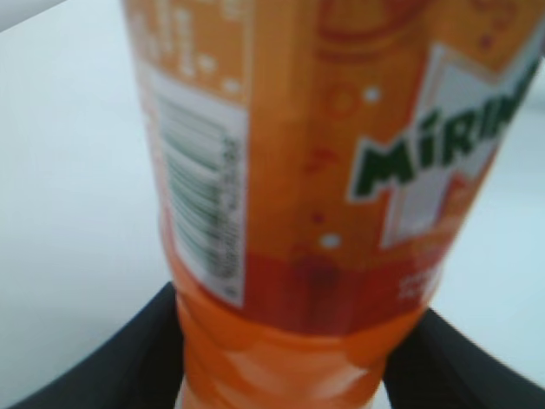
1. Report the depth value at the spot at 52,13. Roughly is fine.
As far as I can tell, the spot at 52,13 is 368 mm from the camera.
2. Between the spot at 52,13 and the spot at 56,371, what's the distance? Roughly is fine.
The segment joining the spot at 52,13 and the spot at 56,371 has a length of 334 mm.
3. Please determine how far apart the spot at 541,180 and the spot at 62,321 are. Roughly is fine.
In the real scene, the spot at 541,180 and the spot at 62,321 are separated by 230 mm, point to point.
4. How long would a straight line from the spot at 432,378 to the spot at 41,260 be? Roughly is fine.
A straight line from the spot at 432,378 to the spot at 41,260 would be 160 mm long.
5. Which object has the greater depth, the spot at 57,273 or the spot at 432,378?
Of the spot at 57,273 and the spot at 432,378, the one with the larger depth is the spot at 57,273.
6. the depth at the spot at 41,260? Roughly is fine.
From the lens, the spot at 41,260 is about 180 mm away.
